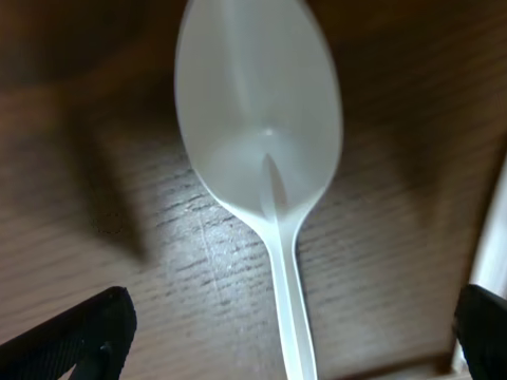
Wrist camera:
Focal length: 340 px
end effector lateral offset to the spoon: left: 0.008 m
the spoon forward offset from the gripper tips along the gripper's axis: 0.018 m
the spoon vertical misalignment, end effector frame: up: 0.059 m
